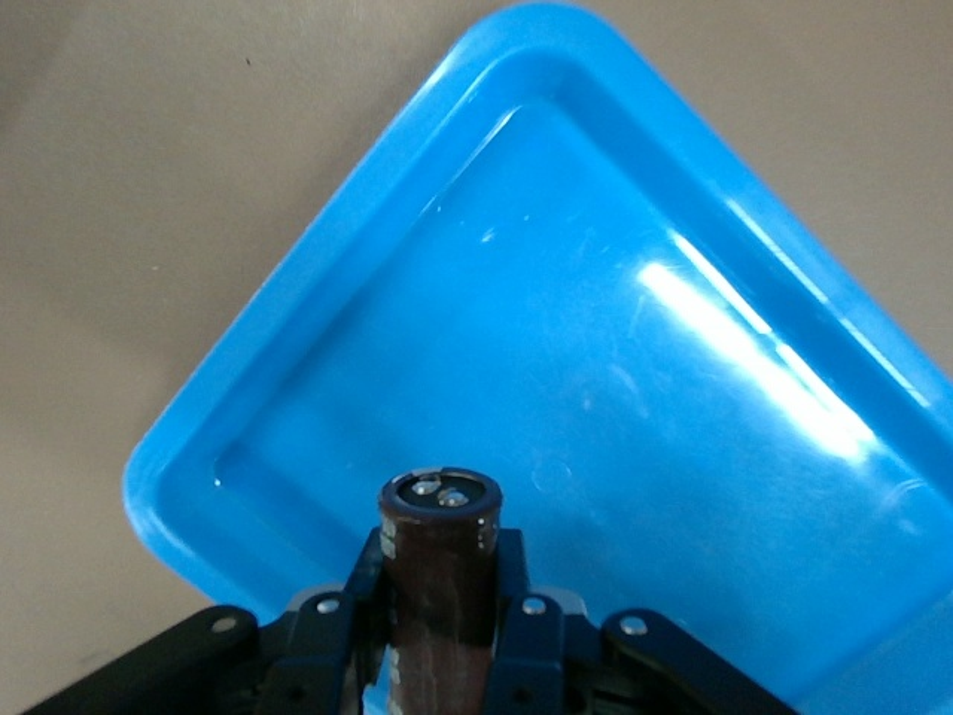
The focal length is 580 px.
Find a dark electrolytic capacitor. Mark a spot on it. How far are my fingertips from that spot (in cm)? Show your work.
Where the fingertips would meet: pixel (445, 582), depth ≈ 16.4 cm
Dark electrolytic capacitor: pixel (438, 513), depth ≈ 12.7 cm
Ahead = object depth - fingertip depth = 12.7 - 16.4 = -3.7 cm
Right of the fingertips ≈ 0.1 cm
Down from the fingertips ≈ -2.9 cm
Straight-line distance = √(ahead² + right² + down²) = √((-3.7)² + 0.1² + (-2.9)²) = 4.7 cm
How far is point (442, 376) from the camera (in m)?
0.236
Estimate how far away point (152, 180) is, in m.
0.227
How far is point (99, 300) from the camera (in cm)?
24.1
